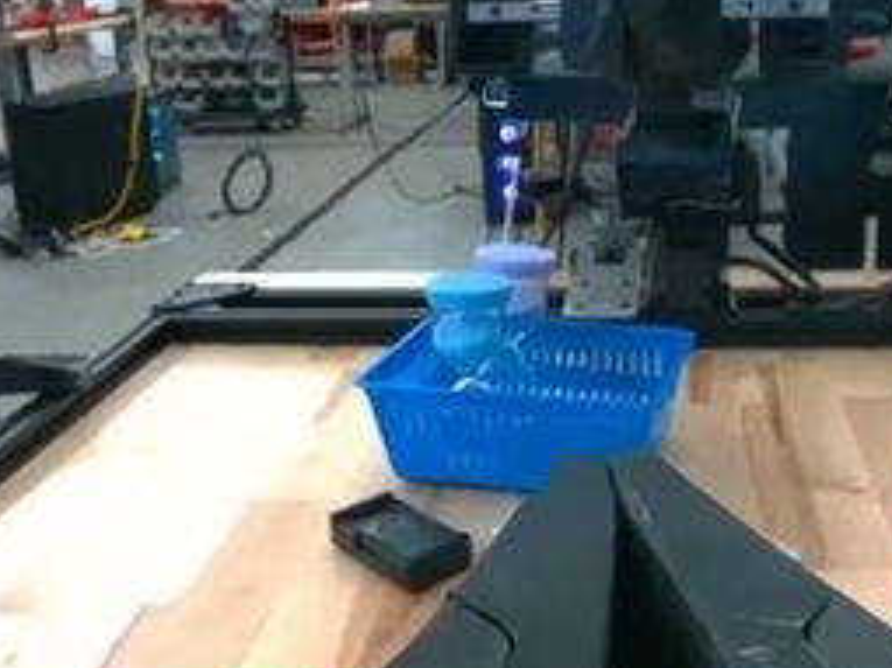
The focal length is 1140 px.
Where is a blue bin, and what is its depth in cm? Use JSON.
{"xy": [480, 438], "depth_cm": 55.4}
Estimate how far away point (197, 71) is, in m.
5.565
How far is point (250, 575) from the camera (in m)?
0.497
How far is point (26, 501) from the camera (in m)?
0.572
